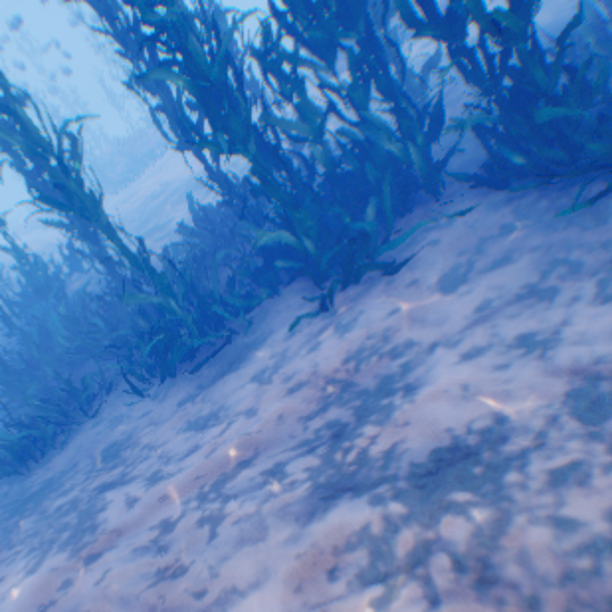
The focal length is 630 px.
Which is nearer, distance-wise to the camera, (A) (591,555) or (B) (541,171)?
(A) (591,555)

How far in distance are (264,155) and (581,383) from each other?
528 centimetres

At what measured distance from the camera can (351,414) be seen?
5.56m

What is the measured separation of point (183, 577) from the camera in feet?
13.3

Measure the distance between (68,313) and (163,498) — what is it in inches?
262

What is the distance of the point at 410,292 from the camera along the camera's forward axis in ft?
23.0

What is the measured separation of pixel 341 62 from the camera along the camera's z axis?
17.5m

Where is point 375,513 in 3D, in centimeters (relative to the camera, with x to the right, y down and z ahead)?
(45, 137, 411)

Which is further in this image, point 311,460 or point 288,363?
point 288,363

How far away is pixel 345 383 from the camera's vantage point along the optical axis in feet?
20.2

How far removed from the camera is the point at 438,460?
4.47 metres

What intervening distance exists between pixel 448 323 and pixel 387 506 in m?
2.42

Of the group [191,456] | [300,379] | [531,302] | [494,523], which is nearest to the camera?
[494,523]

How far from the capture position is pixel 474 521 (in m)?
3.86

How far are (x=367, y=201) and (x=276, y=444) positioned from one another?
4.13m

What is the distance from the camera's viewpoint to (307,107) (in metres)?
7.98

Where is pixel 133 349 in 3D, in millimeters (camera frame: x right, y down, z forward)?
(-2540, 646, 9080)

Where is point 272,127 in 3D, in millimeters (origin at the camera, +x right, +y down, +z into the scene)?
(-501, -2148, 8558)

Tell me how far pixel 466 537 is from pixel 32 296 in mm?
10722

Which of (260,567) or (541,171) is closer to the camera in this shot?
(260,567)

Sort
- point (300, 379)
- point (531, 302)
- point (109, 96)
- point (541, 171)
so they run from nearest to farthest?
point (531, 302) < point (300, 379) < point (541, 171) < point (109, 96)

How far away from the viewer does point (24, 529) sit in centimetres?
621

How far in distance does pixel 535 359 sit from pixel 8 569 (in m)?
4.80
